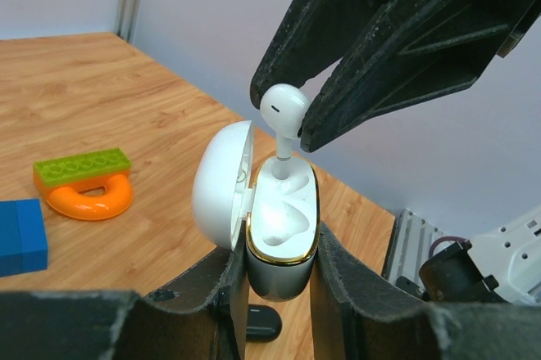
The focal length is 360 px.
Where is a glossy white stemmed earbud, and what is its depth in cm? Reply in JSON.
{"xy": [284, 107], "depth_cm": 10.8}
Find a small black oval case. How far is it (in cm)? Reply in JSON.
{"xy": [262, 322], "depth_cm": 4.2}
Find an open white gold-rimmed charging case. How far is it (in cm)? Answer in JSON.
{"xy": [283, 223], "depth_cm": 10.9}
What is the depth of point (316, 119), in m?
0.10
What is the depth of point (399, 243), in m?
0.62
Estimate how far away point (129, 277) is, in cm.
36.0
